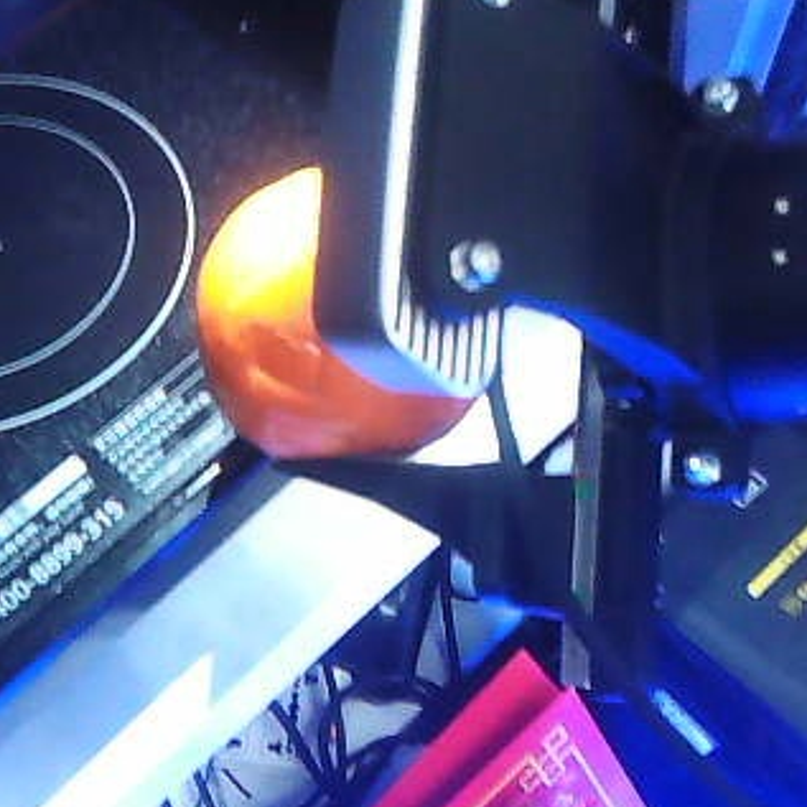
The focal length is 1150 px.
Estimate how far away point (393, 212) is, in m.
0.167
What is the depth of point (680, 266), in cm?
21.3
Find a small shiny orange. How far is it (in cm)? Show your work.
Position in the image: (286, 393)
Edge pixels: (225, 219), (377, 451)
Span in the image = √((377 - 225)² + (451 - 219)²) = 277 px
True span ≈ 6.8 cm
Depth = focal length · true span / span in the image = 1150 · 6.8 / 277 = 28.2 cm
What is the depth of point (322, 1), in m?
0.431
